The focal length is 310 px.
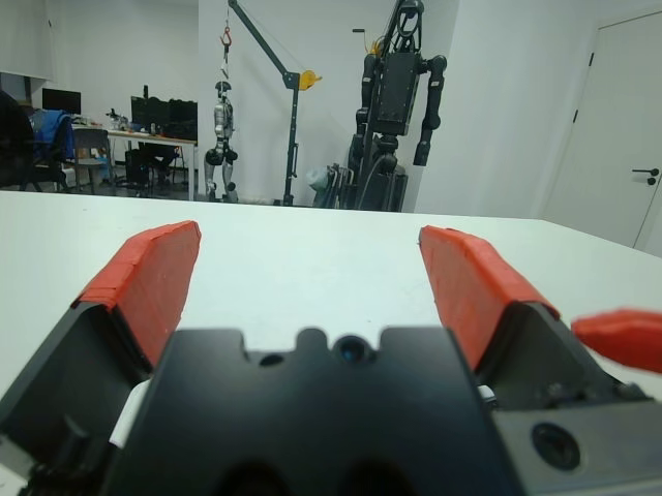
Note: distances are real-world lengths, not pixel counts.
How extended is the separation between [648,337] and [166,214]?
0.539 meters

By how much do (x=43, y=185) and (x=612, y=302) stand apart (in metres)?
2.863

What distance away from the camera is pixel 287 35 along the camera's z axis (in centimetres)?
253.4

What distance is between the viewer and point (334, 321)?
265 mm

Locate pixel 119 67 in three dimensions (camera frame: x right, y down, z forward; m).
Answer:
(-2.162, -2.167, 3.445)

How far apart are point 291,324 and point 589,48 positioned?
119.26 inches

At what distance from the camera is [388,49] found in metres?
1.582

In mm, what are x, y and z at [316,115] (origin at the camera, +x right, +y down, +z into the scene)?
(30, -1262, 2689)

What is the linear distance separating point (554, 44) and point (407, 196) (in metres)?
1.378

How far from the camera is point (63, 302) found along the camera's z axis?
0.245 meters

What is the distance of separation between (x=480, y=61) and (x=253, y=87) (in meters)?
1.681

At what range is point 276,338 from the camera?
23.4 cm

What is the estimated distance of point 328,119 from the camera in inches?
106.43

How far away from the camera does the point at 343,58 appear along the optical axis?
259.0cm

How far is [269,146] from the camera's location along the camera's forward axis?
106.38 inches

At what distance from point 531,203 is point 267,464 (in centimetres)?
294.0

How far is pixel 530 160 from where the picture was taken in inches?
90.54

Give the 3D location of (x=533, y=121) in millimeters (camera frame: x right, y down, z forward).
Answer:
(1581, -1001, 2211)
